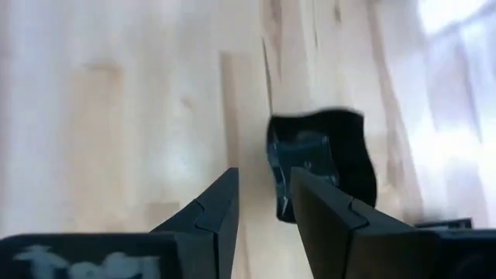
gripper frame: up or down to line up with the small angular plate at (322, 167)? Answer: down
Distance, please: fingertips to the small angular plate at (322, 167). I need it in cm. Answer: 12.7
